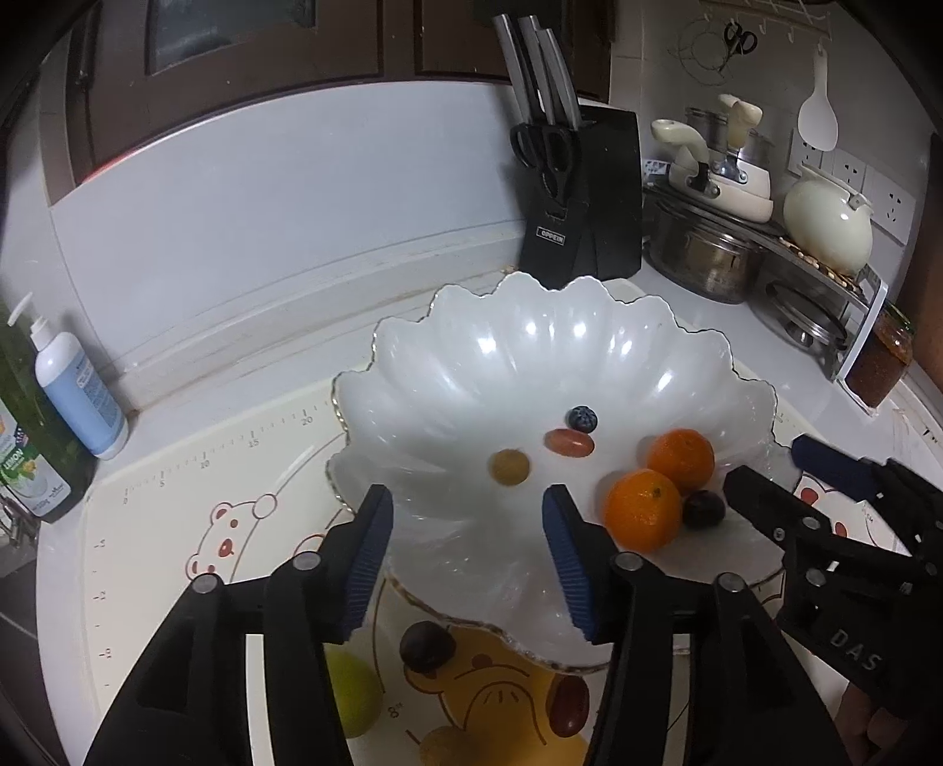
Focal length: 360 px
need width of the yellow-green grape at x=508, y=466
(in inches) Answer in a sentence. From the image, the width of the yellow-green grape at x=508, y=466 is estimated at 1.1 inches.
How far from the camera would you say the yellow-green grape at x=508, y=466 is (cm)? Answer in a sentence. The z-distance from the camera to the yellow-green grape at x=508, y=466 is 22.9 centimeters.
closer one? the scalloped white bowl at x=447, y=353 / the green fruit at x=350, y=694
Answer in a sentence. Between the scalloped white bowl at x=447, y=353 and the green fruit at x=350, y=694, the one that comes first in depth is the green fruit.
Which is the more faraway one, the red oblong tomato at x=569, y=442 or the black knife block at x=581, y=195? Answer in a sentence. Ranking the red oblong tomato at x=569, y=442 and the black knife block at x=581, y=195 by depth, the farther comes out as the black knife block.
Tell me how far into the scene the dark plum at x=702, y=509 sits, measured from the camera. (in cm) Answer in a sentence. From the lens, the dark plum at x=702, y=509 is about 17.1 centimeters away.
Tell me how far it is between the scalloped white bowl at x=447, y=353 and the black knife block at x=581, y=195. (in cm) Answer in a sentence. The black knife block at x=581, y=195 lies at a distance from the scalloped white bowl at x=447, y=353 of about 23.0 centimeters.
